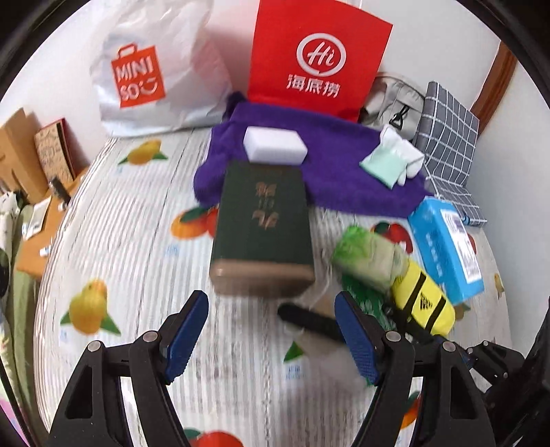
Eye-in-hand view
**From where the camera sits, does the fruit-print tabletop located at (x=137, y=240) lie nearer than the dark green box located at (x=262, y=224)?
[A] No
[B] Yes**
[A] No

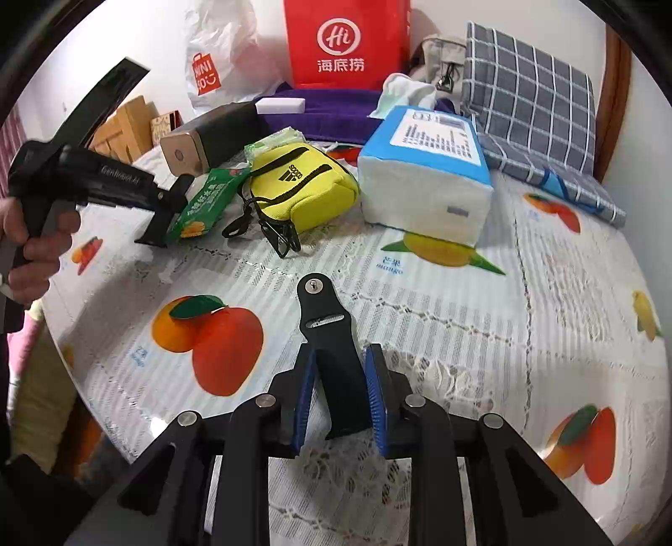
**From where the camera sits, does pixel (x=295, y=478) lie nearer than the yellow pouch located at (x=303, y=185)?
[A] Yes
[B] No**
[A] Yes

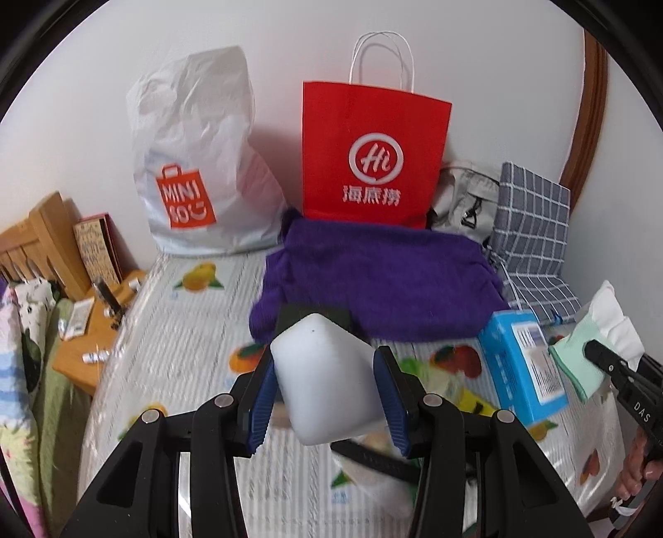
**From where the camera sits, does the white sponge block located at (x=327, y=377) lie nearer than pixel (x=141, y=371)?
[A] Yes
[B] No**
[A] Yes

